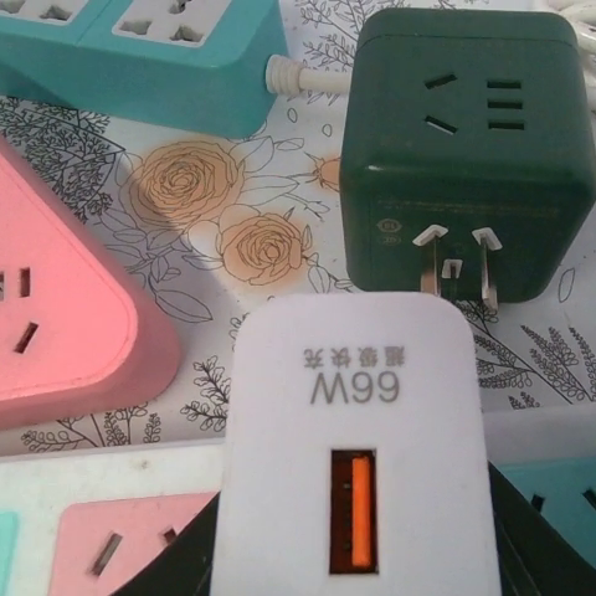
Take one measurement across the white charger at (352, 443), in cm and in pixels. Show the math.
Real size ≈ 2.8 cm
Edges: (226, 443), (484, 443)
Size in the image = 484 − 226 = 258 px
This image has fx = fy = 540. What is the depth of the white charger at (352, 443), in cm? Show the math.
Depth = focal length × real size / size in the image = 540 × 2.8 / 258 = 5.9 cm
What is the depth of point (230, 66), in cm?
16.9
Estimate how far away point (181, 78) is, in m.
0.17
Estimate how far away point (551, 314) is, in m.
0.16
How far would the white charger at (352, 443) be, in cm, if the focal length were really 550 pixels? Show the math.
Depth = focal length × real size / size in the image = 550 × 2.8 / 258 = 6.0 cm
